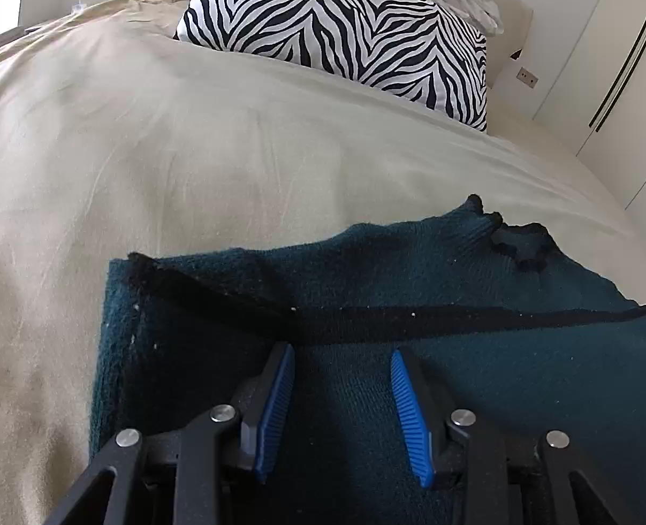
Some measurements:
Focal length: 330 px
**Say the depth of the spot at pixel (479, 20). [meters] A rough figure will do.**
Approx. 0.54 meters

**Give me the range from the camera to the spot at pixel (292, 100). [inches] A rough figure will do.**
Approx. 11 inches

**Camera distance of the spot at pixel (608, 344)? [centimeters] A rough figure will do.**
Approx. 15 centimeters

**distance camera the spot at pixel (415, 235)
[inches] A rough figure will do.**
Approx. 7 inches

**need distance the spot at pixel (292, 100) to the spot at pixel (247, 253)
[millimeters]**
Approx. 216 millimeters

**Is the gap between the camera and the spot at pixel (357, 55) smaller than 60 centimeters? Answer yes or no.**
Yes

